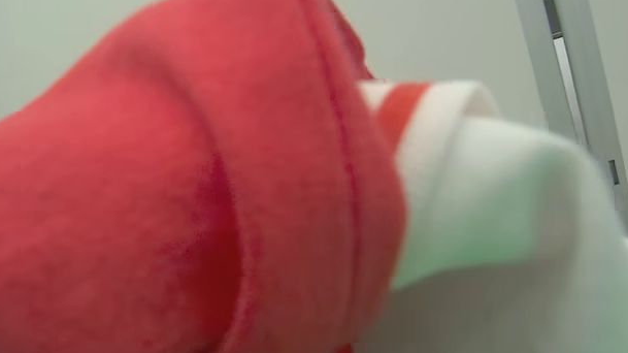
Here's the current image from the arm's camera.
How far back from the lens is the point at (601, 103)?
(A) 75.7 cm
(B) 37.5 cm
A
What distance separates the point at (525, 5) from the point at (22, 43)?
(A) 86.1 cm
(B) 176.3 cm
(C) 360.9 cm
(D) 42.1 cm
A
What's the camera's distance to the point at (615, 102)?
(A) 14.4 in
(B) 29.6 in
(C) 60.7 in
B
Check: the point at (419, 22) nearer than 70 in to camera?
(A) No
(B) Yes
B
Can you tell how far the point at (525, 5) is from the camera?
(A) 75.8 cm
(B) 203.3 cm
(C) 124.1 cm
A
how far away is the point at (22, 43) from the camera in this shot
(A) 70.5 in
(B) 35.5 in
B
